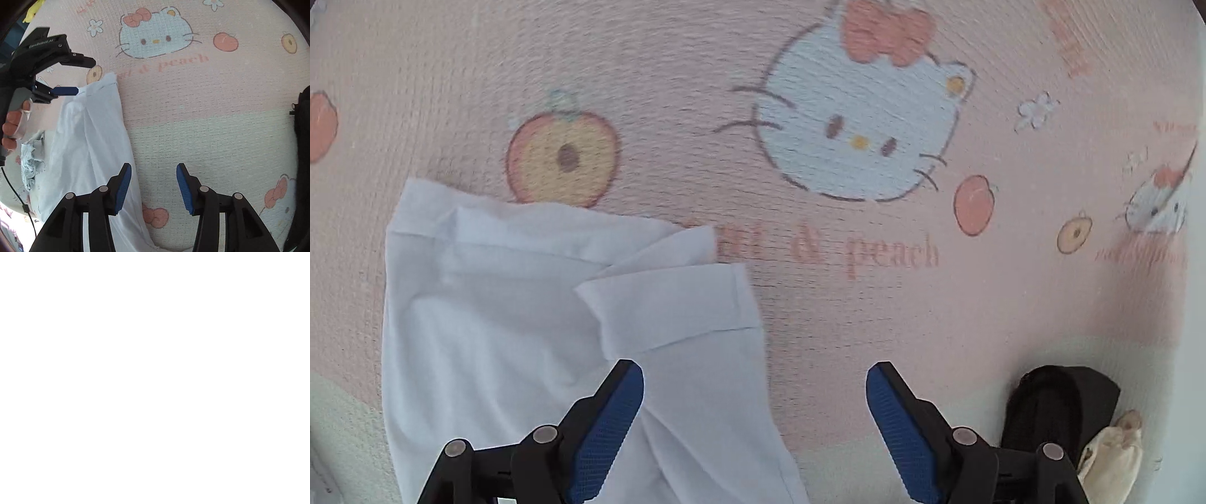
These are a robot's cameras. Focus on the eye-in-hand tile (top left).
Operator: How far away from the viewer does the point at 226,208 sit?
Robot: 5.9 cm.
